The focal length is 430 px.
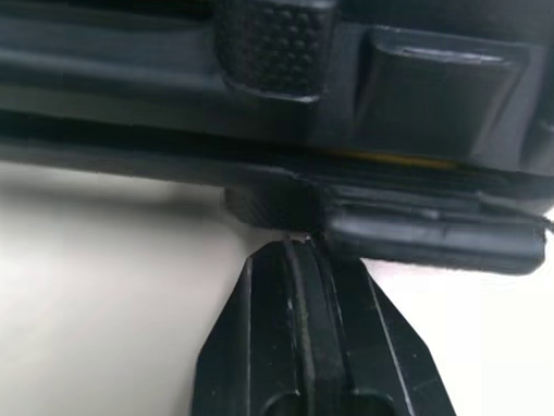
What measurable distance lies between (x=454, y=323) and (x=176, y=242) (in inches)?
2.50

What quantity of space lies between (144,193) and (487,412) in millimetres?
86

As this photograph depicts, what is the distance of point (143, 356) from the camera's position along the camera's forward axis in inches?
3.24

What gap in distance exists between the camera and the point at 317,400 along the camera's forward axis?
5.5 centimetres

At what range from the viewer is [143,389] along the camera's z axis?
0.263 ft

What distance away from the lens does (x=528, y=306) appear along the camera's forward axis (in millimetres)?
97

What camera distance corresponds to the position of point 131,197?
0.306 feet

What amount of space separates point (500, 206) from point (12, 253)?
0.301 feet

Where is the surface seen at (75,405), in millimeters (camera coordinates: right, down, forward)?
(-38, 37, 78)

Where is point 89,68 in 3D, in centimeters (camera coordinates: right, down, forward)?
(-2.4, -1.8, 5.3)

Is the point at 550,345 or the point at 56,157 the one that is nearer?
the point at 56,157

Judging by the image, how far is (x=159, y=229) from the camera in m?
0.092

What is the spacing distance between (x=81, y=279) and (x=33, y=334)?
0.013m

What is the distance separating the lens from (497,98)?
2.07 inches

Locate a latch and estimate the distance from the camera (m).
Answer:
[430,240], 0.059 m

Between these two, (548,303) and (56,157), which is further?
(548,303)

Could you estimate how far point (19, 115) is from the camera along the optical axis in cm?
6.2
